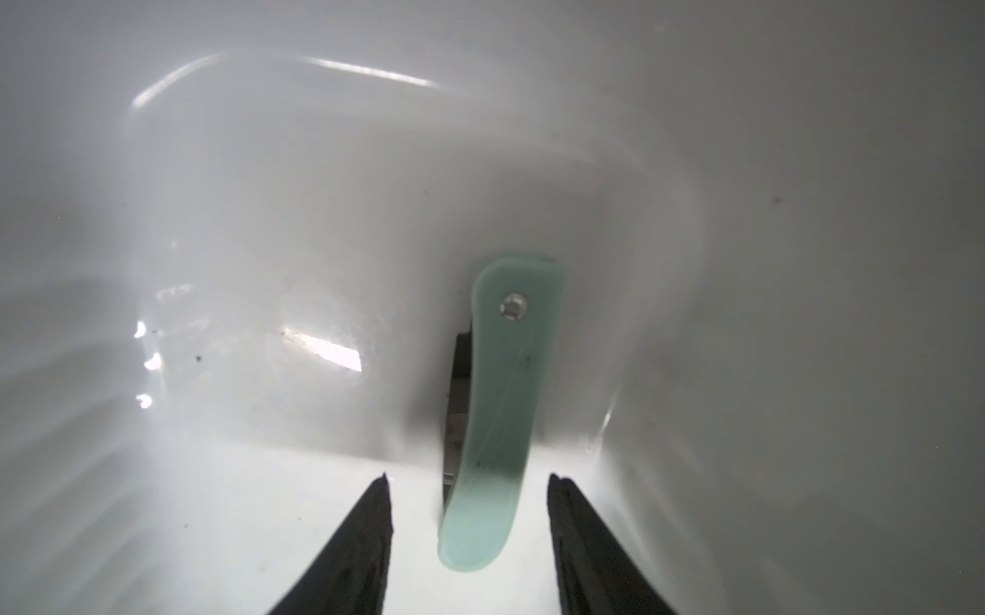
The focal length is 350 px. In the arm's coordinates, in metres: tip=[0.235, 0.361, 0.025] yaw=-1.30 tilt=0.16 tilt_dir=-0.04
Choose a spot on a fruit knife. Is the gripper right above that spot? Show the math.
Fruit knife: at (495, 415)
Spot straight below the gripper: (480, 493)
Offset right in the picture ≈ 0.003 m
Offset up in the picture ≈ 0.023 m
Picture right, in the arm's axes = (cos(yaw), sin(yaw)) = (cos(-1.30), sin(-1.30)) = (0.267, -0.964)
Picture up, in the arm's axes = (-sin(yaw), cos(yaw)) = (0.964, 0.267)
Move = offset right × picture right + offset up × picture up = 0.003 × (0.267, -0.964) + 0.023 × (0.964, 0.267) = (0.023, 0.003) m
Target = tip + move = (0.235, 0.361) + (0.023, 0.003) = (0.258, 0.364) m
Distance to move = √(0.023² + 0.003²) = 0.023 m
Lined up (within 0.02 m)? 0.023 ≥ 0.02, so no
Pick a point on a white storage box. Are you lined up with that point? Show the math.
White storage box: at (240, 223)
Spot straight below the gripper: (480, 493)
Offset right in the picture ≈ -0.054 m
Offset up in the picture ≈ 0.069 m
Picture right, in the arm's axes = (cos(yaw), sin(yaw)) = (cos(-1.30), sin(-1.30)) = (0.267, -0.964)
Picture up, in the arm's axes = (-sin(yaw), cos(yaw)) = (0.964, 0.267)
Move = offset right × picture right + offset up × picture up = -0.054 × (0.267, -0.964) + 0.069 × (0.964, 0.267) = (0.052, 0.070) m
Target = tip + move = (0.235, 0.361) + (0.052, 0.070) = (0.287, 0.431) m
Distance to move = √(0.052² + 0.070²) = 0.087 m
Lined up (within 0.02 m)? 0.087 ≥ 0.02, so no
